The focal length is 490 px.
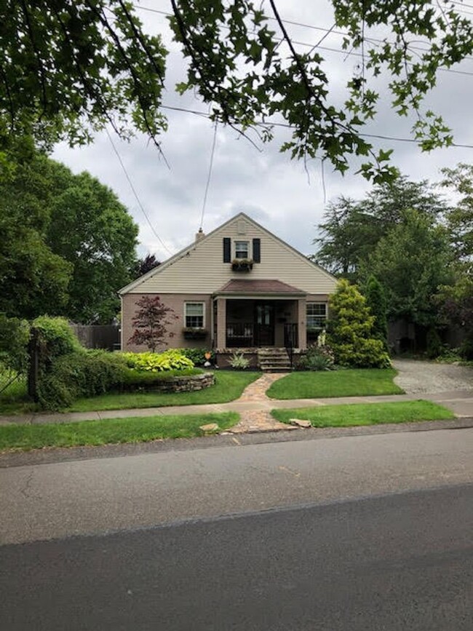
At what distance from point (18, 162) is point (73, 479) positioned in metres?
3.81

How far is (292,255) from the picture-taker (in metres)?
23.2

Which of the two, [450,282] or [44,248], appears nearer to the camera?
[44,248]

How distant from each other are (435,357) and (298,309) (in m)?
7.79

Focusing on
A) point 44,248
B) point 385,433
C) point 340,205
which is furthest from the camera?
point 340,205

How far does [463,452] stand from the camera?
277 inches

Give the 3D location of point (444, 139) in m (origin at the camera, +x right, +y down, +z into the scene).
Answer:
(1.83, -1.55, 4.29)

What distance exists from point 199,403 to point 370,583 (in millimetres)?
8778

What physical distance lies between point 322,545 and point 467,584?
3.48 feet

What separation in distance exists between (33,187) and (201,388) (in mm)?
6706

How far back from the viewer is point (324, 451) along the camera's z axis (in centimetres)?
714

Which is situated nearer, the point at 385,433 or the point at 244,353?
the point at 385,433

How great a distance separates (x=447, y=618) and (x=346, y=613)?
0.59 m

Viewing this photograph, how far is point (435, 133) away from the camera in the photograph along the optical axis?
14.1 ft

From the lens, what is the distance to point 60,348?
39.7 feet

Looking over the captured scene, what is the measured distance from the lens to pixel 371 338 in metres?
19.9

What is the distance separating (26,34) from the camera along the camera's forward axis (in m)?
4.12

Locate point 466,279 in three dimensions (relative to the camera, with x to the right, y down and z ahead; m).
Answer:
(8.28, -1.28, 17.52)

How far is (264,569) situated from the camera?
11.4 ft

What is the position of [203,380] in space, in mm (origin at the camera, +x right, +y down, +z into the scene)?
(-933, 1825, 13719)

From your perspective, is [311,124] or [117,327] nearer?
[311,124]

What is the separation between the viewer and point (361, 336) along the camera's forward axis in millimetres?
19797

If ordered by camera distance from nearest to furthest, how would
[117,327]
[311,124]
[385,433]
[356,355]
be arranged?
1. [311,124]
2. [385,433]
3. [356,355]
4. [117,327]
